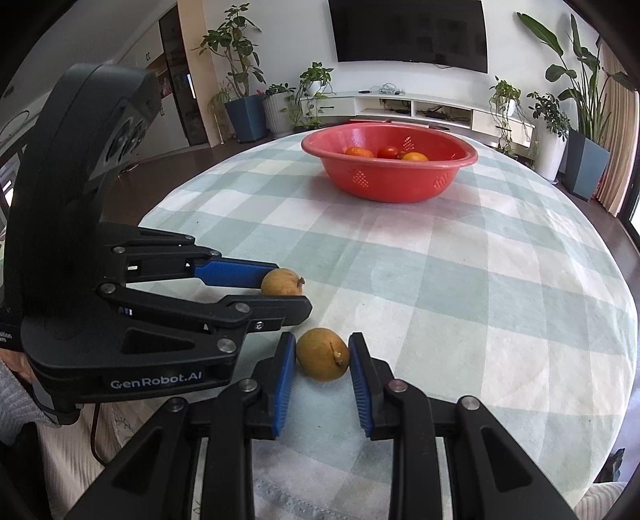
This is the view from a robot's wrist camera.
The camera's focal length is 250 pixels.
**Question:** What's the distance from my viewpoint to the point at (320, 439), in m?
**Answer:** 0.100 m.

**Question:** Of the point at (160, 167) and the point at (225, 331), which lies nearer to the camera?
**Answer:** The point at (225, 331).

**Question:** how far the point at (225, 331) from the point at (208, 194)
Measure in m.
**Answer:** 0.285 m.

